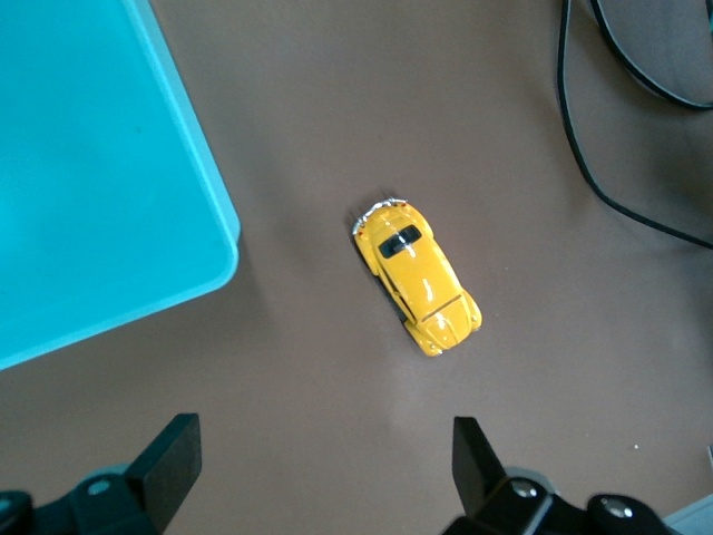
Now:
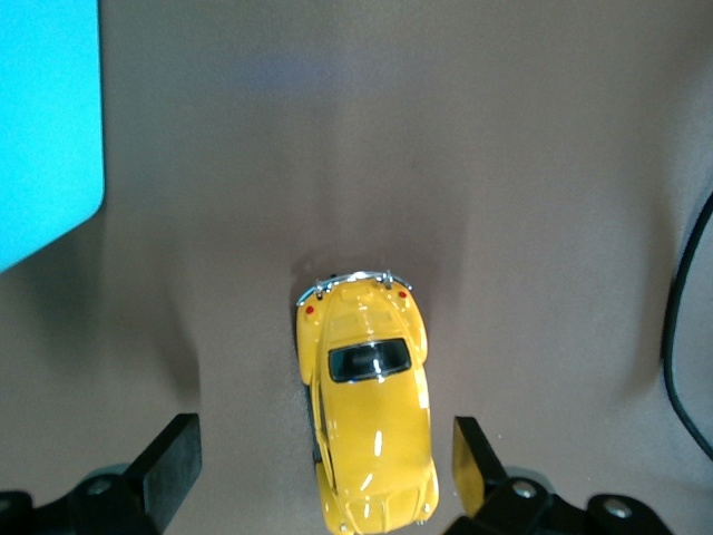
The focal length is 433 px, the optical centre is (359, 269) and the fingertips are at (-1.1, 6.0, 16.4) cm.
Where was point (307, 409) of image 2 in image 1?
[383, 291]
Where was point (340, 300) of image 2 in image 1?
[373, 222]
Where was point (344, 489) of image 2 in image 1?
[420, 317]
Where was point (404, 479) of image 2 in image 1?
[450, 299]
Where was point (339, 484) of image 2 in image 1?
[416, 315]
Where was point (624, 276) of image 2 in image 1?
[532, 140]
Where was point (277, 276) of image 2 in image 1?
[338, 228]
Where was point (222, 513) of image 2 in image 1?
[365, 375]
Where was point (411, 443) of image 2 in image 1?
[442, 276]
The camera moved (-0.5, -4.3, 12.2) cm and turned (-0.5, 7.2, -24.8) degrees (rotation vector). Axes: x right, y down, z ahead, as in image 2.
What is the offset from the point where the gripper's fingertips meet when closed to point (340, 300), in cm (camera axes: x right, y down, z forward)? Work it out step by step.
Match in image 1: (373, 222)
Lens distortion: small
Without the rotation = (373, 222) rotated by (0.5, -7.2, 24.8) degrees = (339, 217)
Shift in y = 217 - 300 = -83 px
Pixels from centre = 217 - 269 = -52 px
Depth = (focal length · move down - pixels from centre · move ahead) / shift = (433 · (-4.3) - (-52) · 12.2) / (-83) = (-1861.9 - (-634.4)) / (-83) = -1227.5 / (-83) = 14.8 cm
Right of the camera = (x - centre x) · depth / focal length = (340 - 359) · 14.8 / 433 = -0.6 cm
Down from the camera = (y - centre y) · depth / focal length = (300 - 269) · 14.8 / 433 = 1.1 cm
From the fingertips = (right, down, depth) - fingertips = (-0.6, 1.1, 14.8) - (-1.1, 6.0, 16.4) = (0.5, -4.9, -1.6) cm
Would closing now pinch that exact spot? no
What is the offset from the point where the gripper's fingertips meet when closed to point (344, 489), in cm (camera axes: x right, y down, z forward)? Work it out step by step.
Match in image 1: (420, 317)
Lens distortion: small
Without the rotation = (420, 317) rotated by (0.5, -7.2, 24.8) degrees = (342, 322)
Shift in y = 322 - 489 = -167 px
Pixels from centre = 322 - 269 = 53 px
Depth = (focal length · move down - pixels from centre · move ahead) / shift = (433 · (-4.3) - 53 · 12.2) / (-167) = (-1861.9 - 646.6) / (-167) = -2508.5 / (-167) = 15.0 cm
Right of the camera = (x - centre x) · depth / focal length = (344 - 359) · 15.0 / 433 = -0.5 cm
Down from the camera = (y - centre y) · depth / focal length = (489 - 269) · 15.0 / 433 = 7.6 cm
From the fingertips = (right, down, depth) - fingertips = (-0.5, 7.6, 15.0) - (-1.1, 6.0, 16.4) = (0.6, 1.6, -1.4) cm
Would closing now pinch that exact spot? maybe
